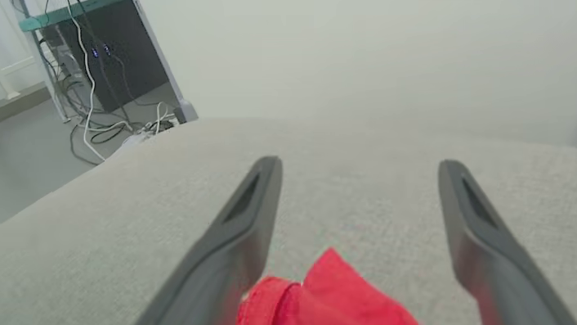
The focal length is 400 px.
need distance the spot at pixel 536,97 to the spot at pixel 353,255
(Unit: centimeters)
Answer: 52.8 centimeters.
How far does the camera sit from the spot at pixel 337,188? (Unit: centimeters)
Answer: 31.4 centimeters.
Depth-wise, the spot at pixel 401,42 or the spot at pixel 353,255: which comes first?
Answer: The spot at pixel 353,255.
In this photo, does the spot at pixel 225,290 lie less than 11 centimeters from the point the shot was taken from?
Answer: Yes.
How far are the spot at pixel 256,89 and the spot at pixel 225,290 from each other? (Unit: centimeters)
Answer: 97.8 centimeters.
